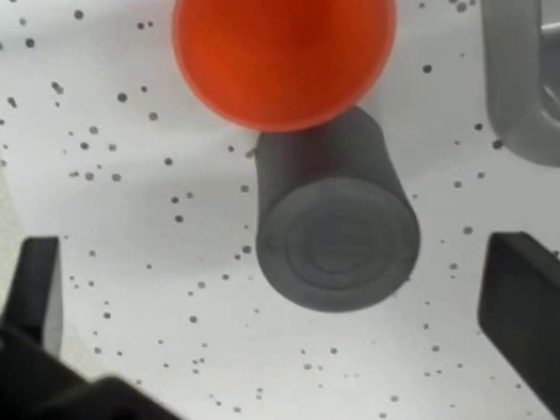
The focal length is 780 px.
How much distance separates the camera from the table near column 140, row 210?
The table near column 140, row 210 sits about 27.8 centimeters away.
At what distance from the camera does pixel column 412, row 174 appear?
Roughly 27.3 centimeters from the viewpoint.
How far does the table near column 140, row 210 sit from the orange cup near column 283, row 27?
I get 8.4 centimeters.
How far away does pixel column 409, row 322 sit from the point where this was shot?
The camera is 30.2 centimeters from pixel column 409, row 322.
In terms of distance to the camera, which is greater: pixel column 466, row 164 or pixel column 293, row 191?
Pixel column 466, row 164 lies farther out.
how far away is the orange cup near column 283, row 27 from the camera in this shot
Roughly 24.4 centimeters from the viewpoint.
